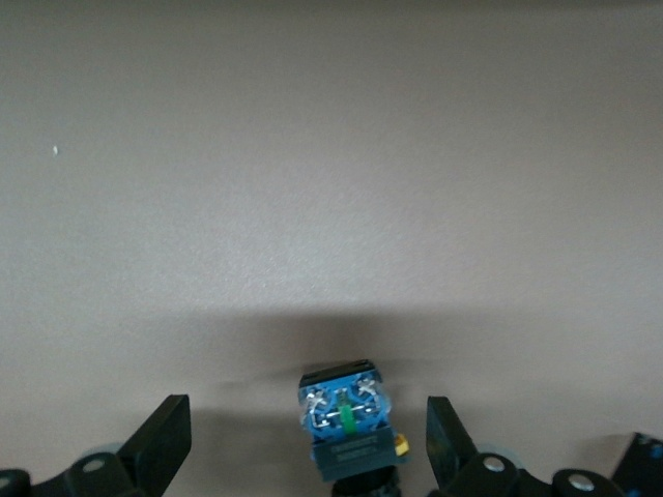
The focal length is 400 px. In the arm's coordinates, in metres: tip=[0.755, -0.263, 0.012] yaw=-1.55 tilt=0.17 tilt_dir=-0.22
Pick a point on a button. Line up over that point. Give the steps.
Button: pixel (344, 419)
Where the gripper would land: (309, 404)
Offset right in the image ≈ 0.014 m
Offset up in the image ≈ -0.005 m
Image right, in the arm's axes = (cos(yaw), sin(yaw)) = (cos(-1.55), sin(-1.55)) = (0.021, -1.000)
Image up, in the arm's axes = (-sin(yaw), cos(yaw)) = (1.000, 0.021)
Move = offset right × image right + offset up × image up = 0.014 × (0.021, -1.000) + (-0.005) × (1.000, 0.021) = (-0.005, -0.014) m
New position = tip + move = (0.755, -0.263) + (-0.005, -0.014) = (0.750, -0.277) m
Distance to move = √((-0.005)² + (-0.014)²) = 0.015 m
Already lined up (within 0.02 m)? 0.015 < 0.02, so yes
